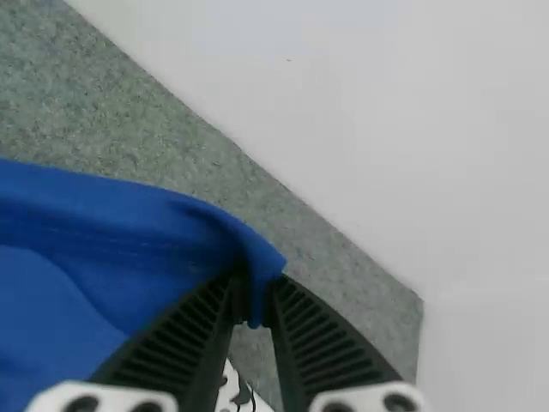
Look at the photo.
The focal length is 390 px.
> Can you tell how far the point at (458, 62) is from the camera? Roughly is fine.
36 centimeters.
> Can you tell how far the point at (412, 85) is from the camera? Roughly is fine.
38 centimeters.
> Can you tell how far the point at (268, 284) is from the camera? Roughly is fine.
12 centimeters.
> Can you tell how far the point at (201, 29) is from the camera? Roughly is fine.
38 centimeters.
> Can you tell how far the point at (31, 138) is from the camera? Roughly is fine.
32 centimeters.
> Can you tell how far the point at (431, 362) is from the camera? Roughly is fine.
57 centimeters.
